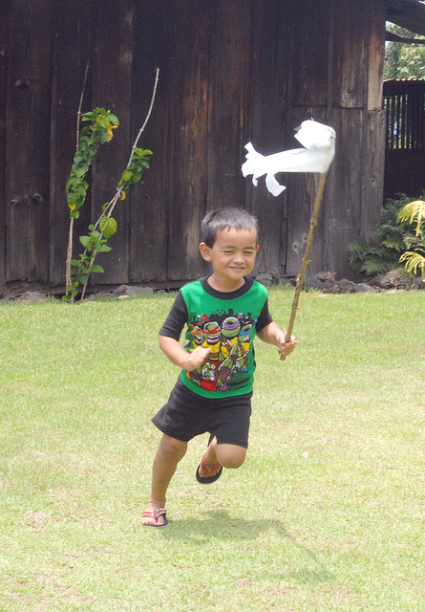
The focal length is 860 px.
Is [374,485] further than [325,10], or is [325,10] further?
[325,10]

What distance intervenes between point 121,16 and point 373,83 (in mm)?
3343

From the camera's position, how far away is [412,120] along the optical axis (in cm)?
1752

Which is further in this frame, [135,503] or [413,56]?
[413,56]

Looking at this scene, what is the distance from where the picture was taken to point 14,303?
8.69 meters

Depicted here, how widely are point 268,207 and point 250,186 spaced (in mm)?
358

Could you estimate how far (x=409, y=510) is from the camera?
3736mm

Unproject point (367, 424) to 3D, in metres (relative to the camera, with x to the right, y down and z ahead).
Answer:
(0.91, 0.69, 5.04)

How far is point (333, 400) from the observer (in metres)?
5.57

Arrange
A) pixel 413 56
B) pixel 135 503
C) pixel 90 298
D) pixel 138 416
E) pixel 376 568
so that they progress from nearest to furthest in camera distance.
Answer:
pixel 376 568
pixel 135 503
pixel 138 416
pixel 90 298
pixel 413 56

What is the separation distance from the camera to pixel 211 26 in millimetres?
10070

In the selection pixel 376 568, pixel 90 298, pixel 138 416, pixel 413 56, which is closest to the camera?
pixel 376 568

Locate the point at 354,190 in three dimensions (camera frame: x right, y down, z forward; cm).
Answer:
(181, -147, 1090)

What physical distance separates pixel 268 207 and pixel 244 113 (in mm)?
1188

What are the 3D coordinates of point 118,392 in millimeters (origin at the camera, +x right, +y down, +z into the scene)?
(-619, 571, 5660)

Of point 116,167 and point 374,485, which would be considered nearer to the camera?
point 374,485

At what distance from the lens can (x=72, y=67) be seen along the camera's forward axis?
930cm

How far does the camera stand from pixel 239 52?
1022 cm

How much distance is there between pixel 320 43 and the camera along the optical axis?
10.6 m

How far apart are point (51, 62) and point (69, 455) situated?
5.92m

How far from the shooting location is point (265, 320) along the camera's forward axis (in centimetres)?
367

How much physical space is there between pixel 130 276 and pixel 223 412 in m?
6.48

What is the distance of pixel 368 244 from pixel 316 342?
13.2 ft
